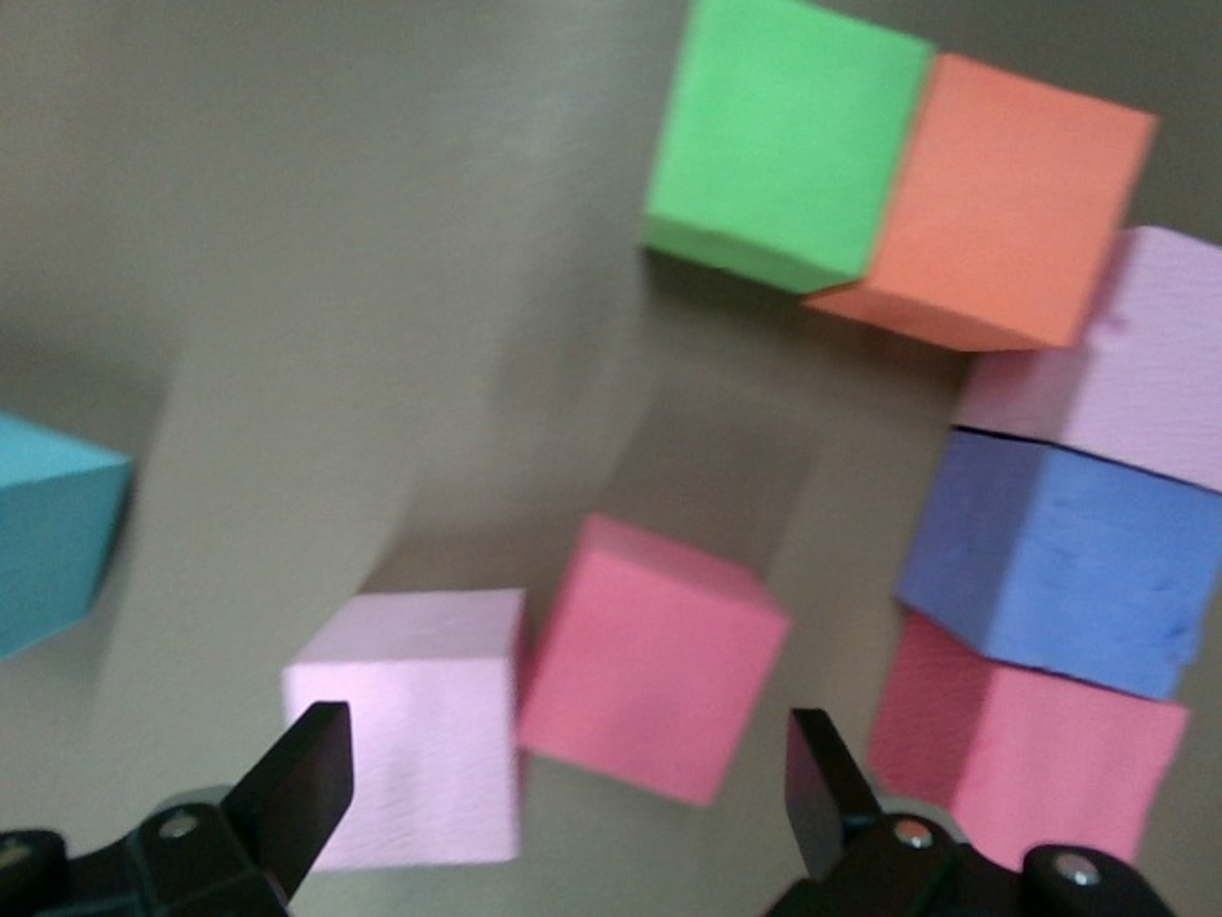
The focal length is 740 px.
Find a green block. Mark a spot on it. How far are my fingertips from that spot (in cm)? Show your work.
Where the fingertips would meet: pixel (570, 746), depth ≈ 16.4 cm
Green block: pixel (795, 96), depth ≈ 18.4 cm
Forward = object depth - fingertip depth = 18.4 - 16.4 = 2.0 cm
Right of the fingertips ≈ 5.5 cm
Down from the fingertips ≈ -15.5 cm
Straight-line distance = √(forward² + right² + down²) = √(2.0² + 5.5² + (-15.5)²) = 16.6 cm
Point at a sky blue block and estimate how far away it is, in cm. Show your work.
Location: (1066, 562)
Edges: (1034, 665), (1092, 458)
Apparent span = √((1092 - 1034)² + (665 - 458)²) = 215 px
True span ≈ 6.0 cm
Depth = focal length · true span / apparent span = 740 · 6.0 / 215 = 20.7 cm
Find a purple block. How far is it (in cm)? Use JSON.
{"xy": [422, 663], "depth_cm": 19.6}
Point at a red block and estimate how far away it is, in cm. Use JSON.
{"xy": [1033, 755], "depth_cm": 21.1}
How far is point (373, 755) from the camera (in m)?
0.199
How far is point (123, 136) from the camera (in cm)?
23.7
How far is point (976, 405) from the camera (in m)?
0.247
